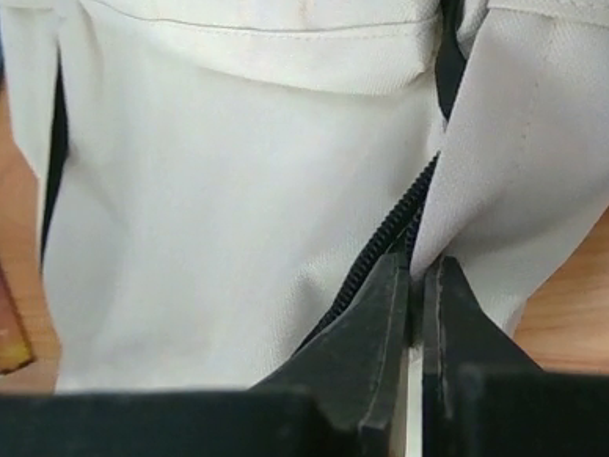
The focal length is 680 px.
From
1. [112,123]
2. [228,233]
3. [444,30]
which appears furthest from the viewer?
[112,123]

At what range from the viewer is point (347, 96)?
0.247m

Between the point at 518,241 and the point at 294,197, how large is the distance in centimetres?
13.2

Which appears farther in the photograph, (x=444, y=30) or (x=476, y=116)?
(x=444, y=30)

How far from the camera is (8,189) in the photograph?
47.9 centimetres

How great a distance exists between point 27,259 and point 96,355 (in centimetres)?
15.4

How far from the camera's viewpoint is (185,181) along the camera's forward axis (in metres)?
0.308

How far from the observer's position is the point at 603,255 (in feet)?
0.749

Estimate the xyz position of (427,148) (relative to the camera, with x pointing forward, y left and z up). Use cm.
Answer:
(23.2, -4.4, 2.8)

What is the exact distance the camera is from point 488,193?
13.7cm

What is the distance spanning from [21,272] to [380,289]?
43.0cm

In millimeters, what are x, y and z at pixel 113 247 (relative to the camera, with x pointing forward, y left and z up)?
(349, 91, -9)

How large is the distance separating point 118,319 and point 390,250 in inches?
8.99

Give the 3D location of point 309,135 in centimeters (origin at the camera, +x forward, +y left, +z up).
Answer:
(25.9, -0.3, 3.6)

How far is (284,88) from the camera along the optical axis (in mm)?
264

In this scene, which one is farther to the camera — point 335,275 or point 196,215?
point 196,215

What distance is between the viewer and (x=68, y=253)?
1.209 ft

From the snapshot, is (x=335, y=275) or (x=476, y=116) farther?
(x=335, y=275)

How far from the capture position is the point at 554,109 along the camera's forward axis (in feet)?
0.464

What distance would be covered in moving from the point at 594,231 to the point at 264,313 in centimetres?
13.8

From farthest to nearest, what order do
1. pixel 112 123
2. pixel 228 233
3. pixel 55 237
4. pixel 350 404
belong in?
pixel 55 237 > pixel 112 123 > pixel 228 233 > pixel 350 404

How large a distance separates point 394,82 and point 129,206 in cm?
16.2

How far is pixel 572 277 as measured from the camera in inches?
9.39
